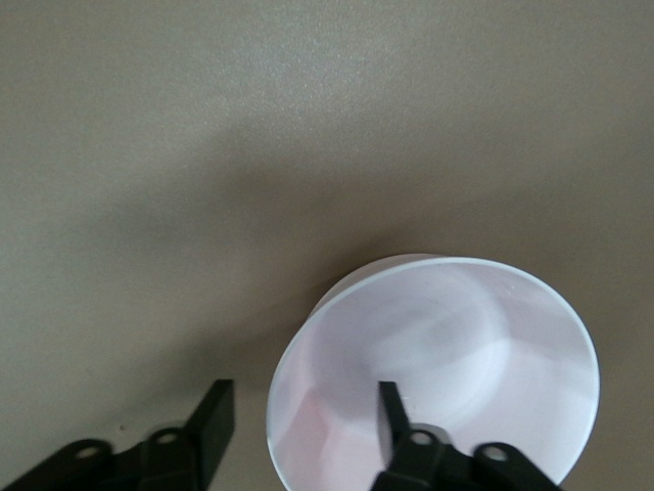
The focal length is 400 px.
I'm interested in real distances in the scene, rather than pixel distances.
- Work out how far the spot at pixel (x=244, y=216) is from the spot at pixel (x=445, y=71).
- Approx. 9.7 cm.
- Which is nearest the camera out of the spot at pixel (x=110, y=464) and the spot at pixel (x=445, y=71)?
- The spot at pixel (x=110, y=464).
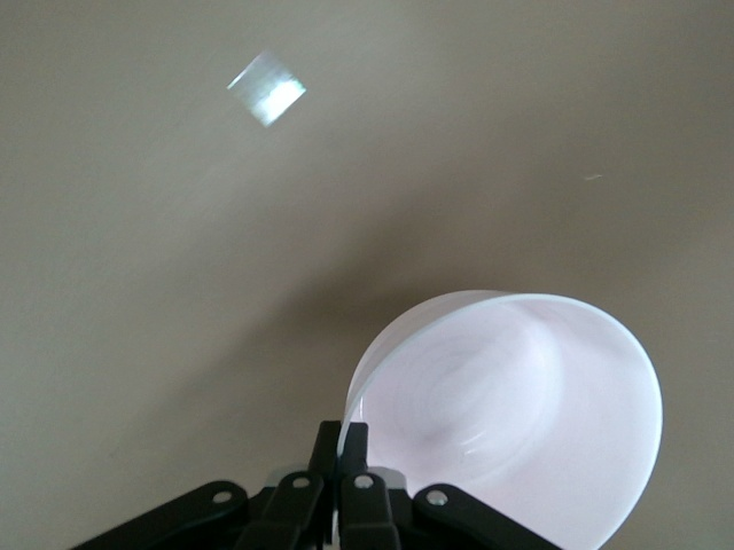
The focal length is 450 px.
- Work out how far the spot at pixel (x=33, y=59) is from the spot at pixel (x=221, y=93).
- Approx. 9.4 cm.
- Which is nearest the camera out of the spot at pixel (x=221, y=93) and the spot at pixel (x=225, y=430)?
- The spot at pixel (x=221, y=93).
